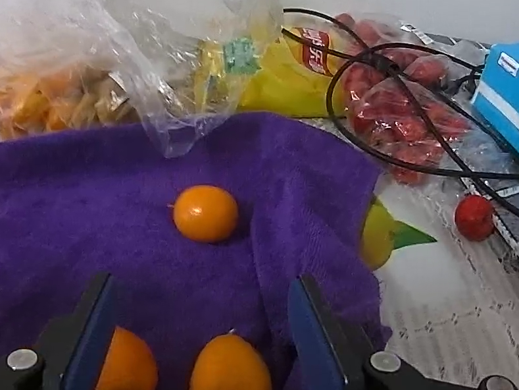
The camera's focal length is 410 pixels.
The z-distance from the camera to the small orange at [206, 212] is 21 centimeters.
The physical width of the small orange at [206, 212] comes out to 4 centimeters.
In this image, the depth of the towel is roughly 26 centimeters.
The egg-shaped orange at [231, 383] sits 14 centimeters from the camera.
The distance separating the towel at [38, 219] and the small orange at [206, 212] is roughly 12 centimeters.
